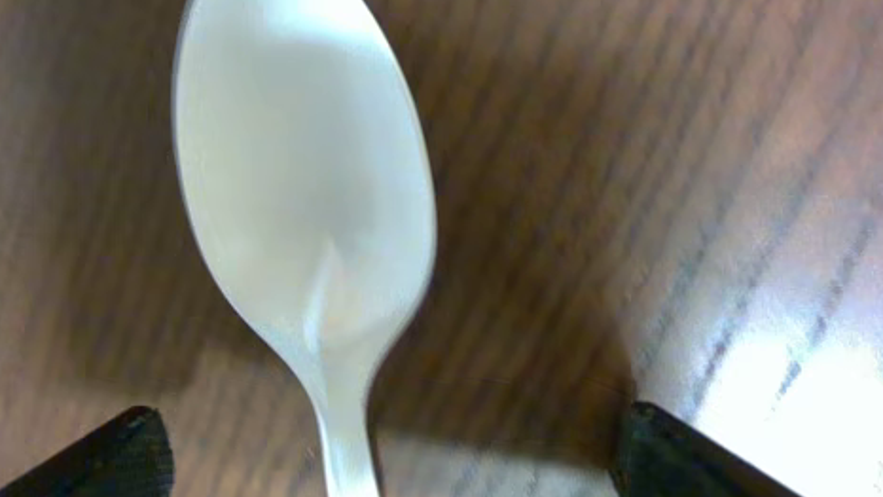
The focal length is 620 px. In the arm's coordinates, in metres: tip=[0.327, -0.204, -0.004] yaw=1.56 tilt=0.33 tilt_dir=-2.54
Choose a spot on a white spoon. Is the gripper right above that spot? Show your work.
White spoon: pixel (298, 131)
Where the gripper would land: (392, 429)
Gap right in the image ≈ -0.014 m
Gap up in the image ≈ 0.050 m
Image right, in the arm's axes = (cos(yaw), sin(yaw)) = (cos(1.56), sin(1.56)) = (0.011, 1.000)
Image up, in the arm's axes = (-sin(yaw), cos(yaw)) = (-1.000, 0.011)
Move = gap right × image right + gap up × image up = -0.014 × (0.011, 1.000) + 0.050 × (-1.000, 0.011) = (-0.050, -0.013) m
Goal = tip + move = (0.327, -0.204) + (-0.050, -0.013) = (0.277, -0.217) m
Distance to move = √((-0.050)² + (-0.013)²) = 0.052 m
Lined up (within 0.02 m)? 0.052 ≥ 0.02, so no
